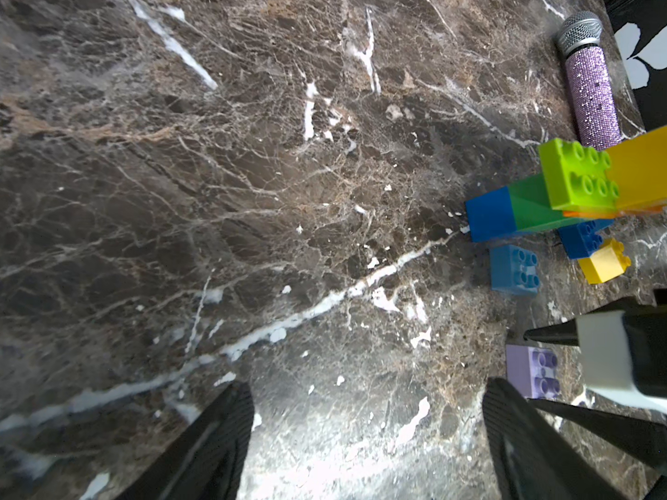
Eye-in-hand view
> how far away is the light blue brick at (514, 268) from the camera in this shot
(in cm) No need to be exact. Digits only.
24
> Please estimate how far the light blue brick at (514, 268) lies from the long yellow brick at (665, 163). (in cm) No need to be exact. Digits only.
11
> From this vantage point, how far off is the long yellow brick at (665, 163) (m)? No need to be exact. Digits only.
0.15
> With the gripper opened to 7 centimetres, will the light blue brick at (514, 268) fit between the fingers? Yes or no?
Yes
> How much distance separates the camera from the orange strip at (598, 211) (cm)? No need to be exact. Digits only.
17
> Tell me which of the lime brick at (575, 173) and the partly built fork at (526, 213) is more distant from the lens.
partly built fork
